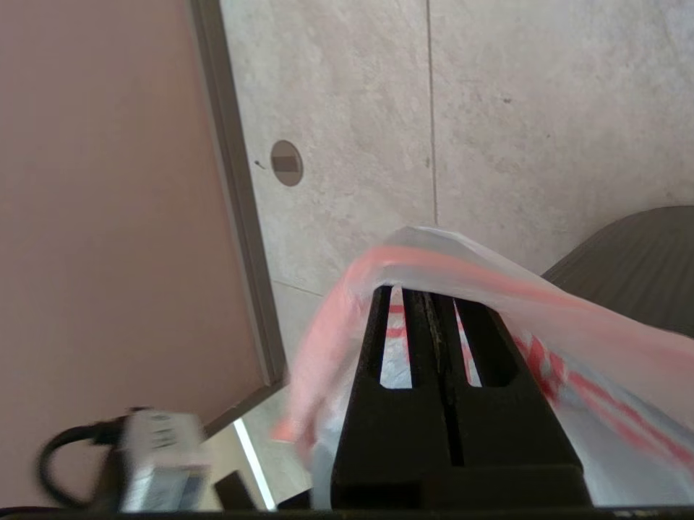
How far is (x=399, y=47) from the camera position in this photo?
0.437 meters

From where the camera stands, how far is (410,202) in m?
0.492

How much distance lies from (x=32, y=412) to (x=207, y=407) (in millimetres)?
226

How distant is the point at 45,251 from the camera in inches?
19.86

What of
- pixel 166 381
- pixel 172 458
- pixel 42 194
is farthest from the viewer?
pixel 166 381

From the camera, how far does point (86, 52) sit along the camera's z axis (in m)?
0.500

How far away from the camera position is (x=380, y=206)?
52.2 cm

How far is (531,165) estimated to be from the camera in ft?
1.271

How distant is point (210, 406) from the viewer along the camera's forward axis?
0.696 m

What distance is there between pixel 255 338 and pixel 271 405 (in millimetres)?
218

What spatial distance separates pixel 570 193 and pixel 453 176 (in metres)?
0.113

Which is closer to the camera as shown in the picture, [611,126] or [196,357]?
[611,126]

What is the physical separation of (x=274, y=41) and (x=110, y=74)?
0.181 m

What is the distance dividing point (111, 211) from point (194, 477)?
0.446m

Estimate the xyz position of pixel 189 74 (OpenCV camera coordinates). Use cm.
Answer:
(-19.3, -22.7, 58.5)

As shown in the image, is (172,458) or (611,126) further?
(611,126)

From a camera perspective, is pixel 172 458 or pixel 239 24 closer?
pixel 172 458

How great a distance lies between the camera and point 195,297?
2.143ft

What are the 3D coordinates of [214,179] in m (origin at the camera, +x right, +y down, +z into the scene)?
(-0.178, -0.108, 0.642)

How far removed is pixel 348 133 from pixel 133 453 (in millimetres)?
405

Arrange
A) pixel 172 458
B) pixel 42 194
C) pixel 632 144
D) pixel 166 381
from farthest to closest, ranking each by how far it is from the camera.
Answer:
1. pixel 166 381
2. pixel 42 194
3. pixel 632 144
4. pixel 172 458

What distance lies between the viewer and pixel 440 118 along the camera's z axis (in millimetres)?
433

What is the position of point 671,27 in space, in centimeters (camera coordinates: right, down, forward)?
(21.6, -15.5, 29.0)
